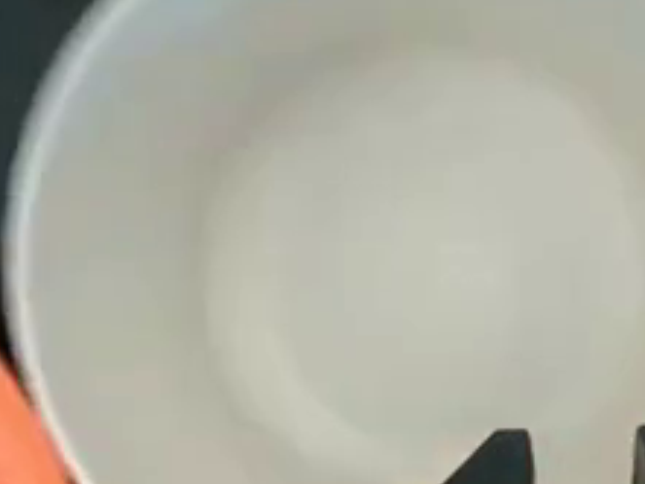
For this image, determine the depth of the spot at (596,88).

Close to 9.5in.

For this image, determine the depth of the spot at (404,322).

Close to 10.7in.

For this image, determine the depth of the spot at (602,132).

Close to 9.9in.

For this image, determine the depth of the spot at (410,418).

Close to 10.5in.

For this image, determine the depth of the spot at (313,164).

Close to 11.1in.

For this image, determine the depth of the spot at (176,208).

Close to 10.4in.

